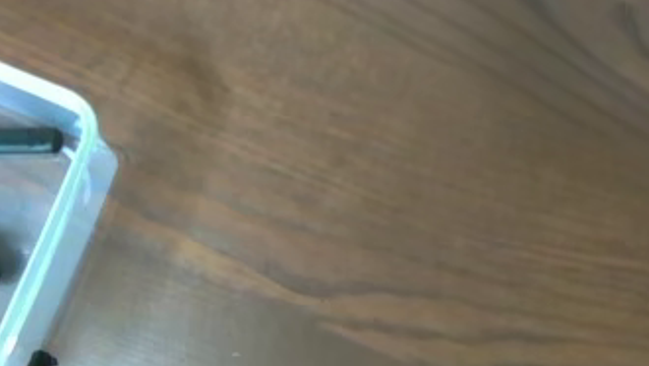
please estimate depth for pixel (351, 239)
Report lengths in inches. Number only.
15.9
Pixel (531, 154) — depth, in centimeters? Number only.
42.2
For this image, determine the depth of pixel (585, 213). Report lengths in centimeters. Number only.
41.8
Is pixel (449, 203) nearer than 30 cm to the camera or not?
Nope.
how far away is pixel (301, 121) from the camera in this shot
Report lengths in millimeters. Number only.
415
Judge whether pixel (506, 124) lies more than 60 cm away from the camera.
Nope.
